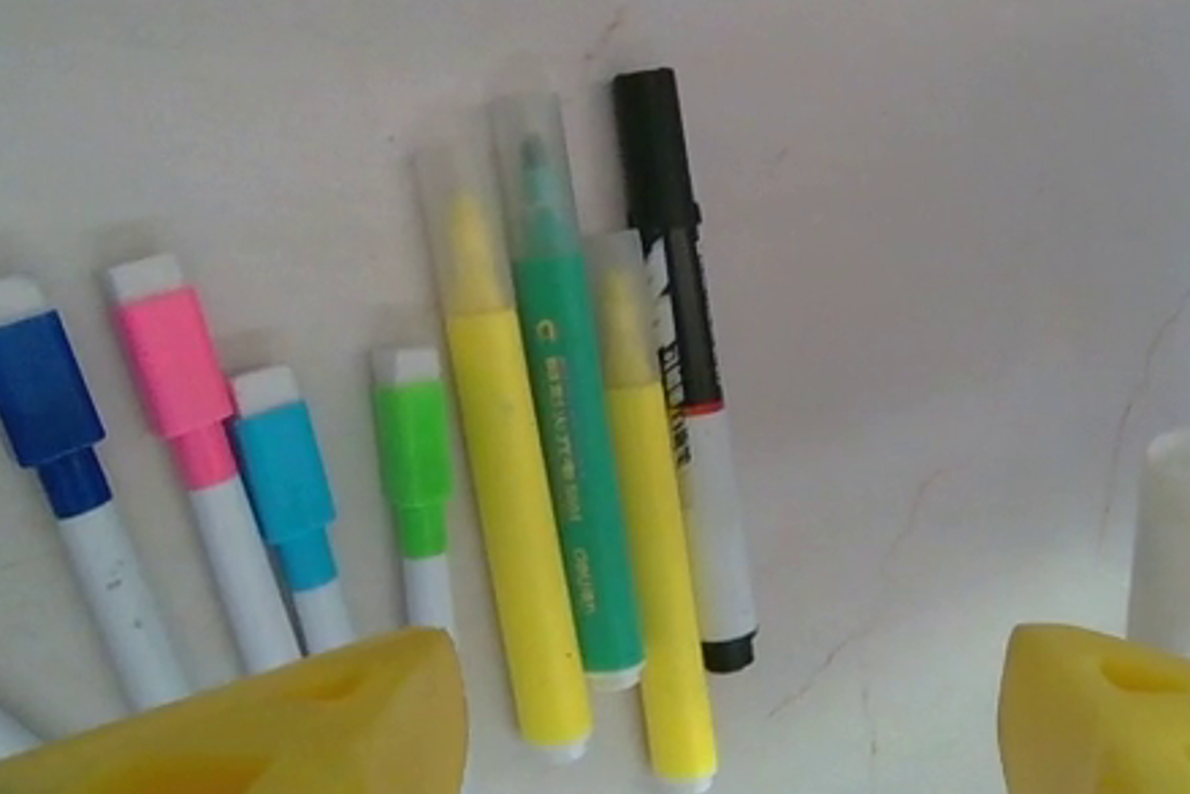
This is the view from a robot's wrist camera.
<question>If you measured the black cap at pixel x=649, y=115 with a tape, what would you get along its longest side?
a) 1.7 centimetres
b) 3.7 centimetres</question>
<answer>b)</answer>
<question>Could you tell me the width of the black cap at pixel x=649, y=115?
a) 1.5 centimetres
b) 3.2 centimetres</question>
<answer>a)</answer>
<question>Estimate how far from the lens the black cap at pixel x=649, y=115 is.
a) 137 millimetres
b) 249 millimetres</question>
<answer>b)</answer>
